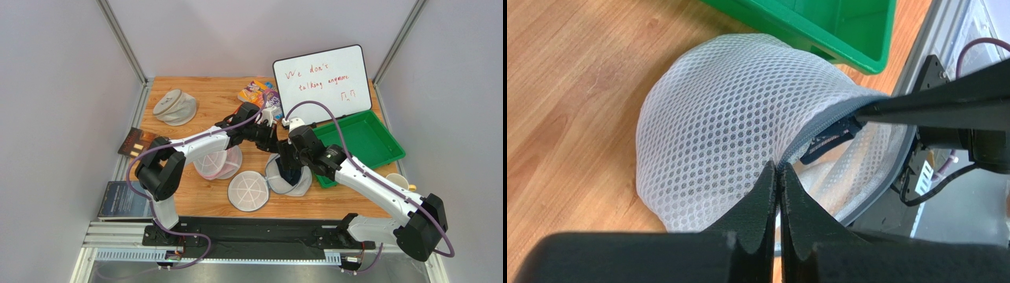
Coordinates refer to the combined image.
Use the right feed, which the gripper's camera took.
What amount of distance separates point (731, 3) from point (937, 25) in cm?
37.3

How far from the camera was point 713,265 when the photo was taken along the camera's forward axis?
0.107 feet

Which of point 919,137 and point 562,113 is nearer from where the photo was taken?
point 562,113

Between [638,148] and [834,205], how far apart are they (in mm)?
120

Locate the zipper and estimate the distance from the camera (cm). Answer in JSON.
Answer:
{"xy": [819, 127], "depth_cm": 14.5}

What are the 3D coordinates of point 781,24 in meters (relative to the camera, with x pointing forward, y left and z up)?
(0.236, -0.016, 0.081)

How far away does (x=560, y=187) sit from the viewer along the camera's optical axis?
21.4 centimetres

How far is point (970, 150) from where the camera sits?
36.6 centimetres

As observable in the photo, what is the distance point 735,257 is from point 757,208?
59 millimetres

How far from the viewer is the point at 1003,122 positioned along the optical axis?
13.8cm

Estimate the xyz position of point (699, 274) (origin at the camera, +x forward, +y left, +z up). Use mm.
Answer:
(32, 5, -12)

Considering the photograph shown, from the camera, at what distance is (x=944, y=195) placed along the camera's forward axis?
511 mm

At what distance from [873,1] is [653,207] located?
0.267 meters

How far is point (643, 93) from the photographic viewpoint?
0.240m

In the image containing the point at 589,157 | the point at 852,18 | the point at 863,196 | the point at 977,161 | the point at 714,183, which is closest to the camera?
the point at 714,183

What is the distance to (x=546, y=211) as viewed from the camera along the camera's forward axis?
8.30 inches

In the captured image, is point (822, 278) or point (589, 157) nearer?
point (822, 278)

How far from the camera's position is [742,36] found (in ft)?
0.774
